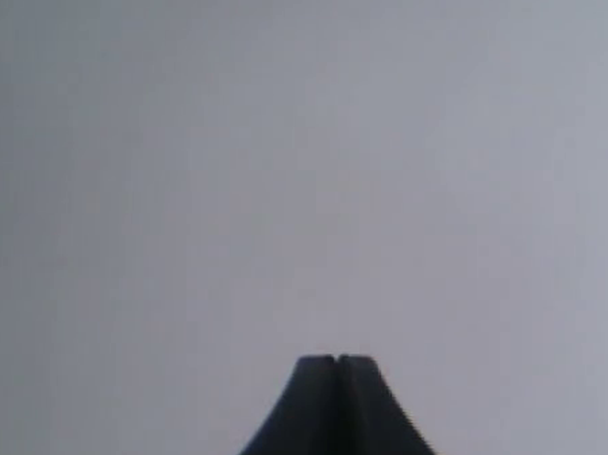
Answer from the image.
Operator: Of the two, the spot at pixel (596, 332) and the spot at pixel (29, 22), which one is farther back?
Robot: That would be the spot at pixel (29, 22).
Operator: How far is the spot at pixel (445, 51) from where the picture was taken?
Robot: It's 41.3 cm away.
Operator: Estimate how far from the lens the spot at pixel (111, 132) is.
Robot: Approximately 45.1 cm.
